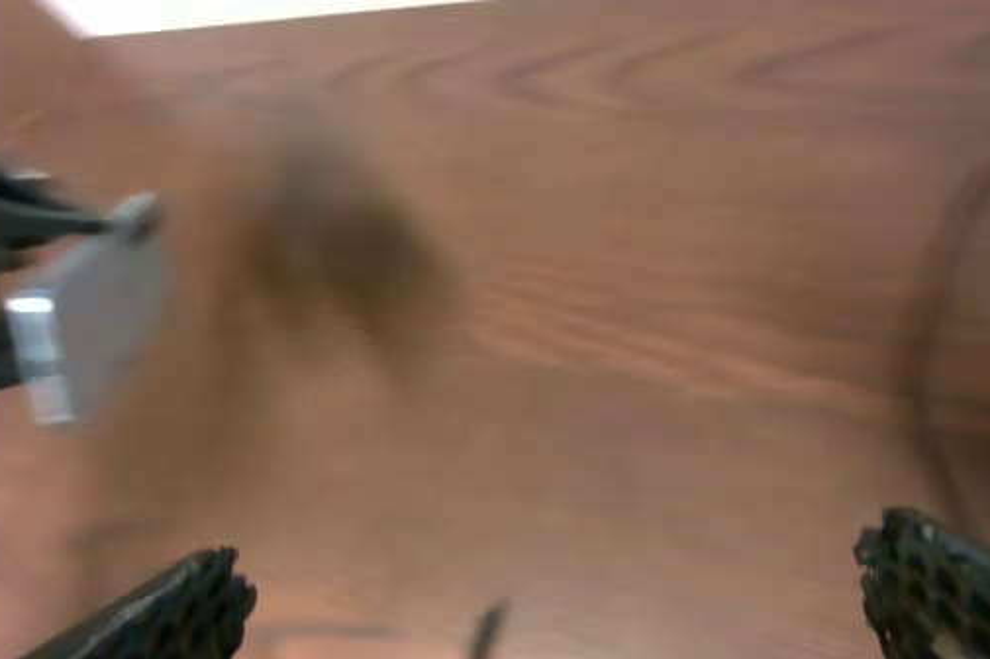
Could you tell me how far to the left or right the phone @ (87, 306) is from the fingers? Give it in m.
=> left 0.204 meters
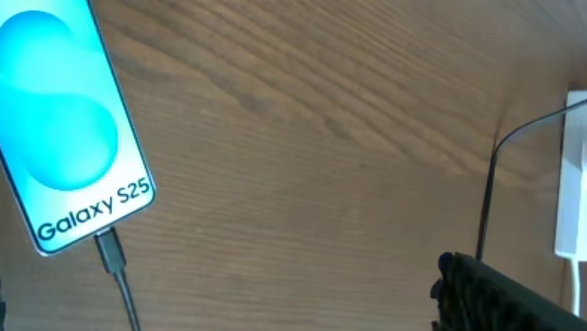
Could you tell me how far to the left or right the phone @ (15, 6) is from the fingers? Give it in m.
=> left 0.103 meters
